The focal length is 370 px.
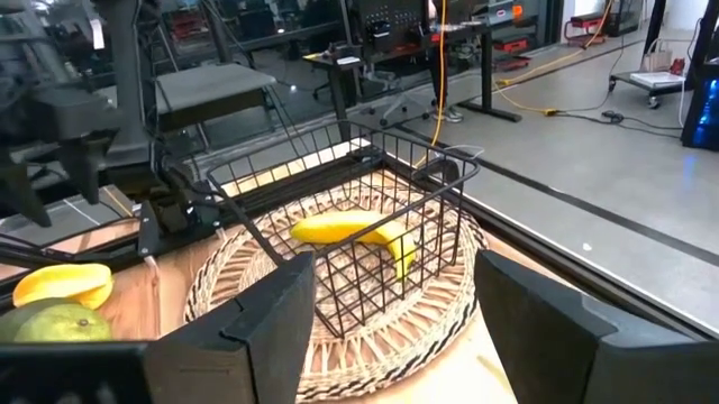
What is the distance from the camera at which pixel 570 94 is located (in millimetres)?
3274

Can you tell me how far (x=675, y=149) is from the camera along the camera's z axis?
7.265 ft

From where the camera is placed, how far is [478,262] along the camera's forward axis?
0.339ft

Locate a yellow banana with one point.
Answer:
(354, 233)

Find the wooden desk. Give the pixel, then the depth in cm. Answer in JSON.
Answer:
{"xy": [134, 285], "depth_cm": 50.0}

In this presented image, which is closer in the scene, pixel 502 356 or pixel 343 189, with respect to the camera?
pixel 502 356

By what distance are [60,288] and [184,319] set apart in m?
0.168

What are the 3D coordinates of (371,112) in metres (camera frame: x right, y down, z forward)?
(0.038, -0.845, 3.462)

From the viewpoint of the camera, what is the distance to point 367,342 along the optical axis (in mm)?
353

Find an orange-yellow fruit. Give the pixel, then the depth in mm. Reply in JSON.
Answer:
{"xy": [62, 284], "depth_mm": 443}

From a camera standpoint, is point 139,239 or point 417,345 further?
point 139,239

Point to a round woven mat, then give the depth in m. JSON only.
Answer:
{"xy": [243, 264], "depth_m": 0.494}

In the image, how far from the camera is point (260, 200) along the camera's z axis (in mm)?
626

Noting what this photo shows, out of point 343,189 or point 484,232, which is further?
point 343,189

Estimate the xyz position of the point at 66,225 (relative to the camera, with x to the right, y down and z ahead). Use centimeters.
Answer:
(-187.2, 14.5, 224.6)

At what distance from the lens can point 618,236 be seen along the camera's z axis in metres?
1.659

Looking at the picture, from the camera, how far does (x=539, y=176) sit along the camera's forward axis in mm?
2199

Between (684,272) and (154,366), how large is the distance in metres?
1.912

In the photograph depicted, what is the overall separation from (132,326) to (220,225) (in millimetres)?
184

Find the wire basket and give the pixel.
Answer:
[336,196]

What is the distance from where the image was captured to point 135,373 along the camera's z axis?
0.035 metres

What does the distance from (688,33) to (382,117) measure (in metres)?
2.616
